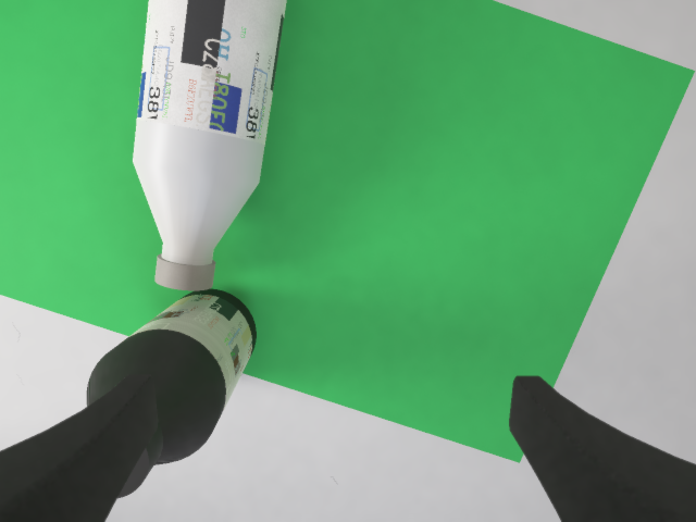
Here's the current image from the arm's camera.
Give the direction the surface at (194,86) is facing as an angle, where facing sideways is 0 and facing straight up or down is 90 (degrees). 85
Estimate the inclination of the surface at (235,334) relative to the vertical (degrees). 0
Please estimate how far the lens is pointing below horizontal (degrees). 80
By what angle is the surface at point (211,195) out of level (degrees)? 40
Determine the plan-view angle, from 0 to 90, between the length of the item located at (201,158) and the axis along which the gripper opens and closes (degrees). 80
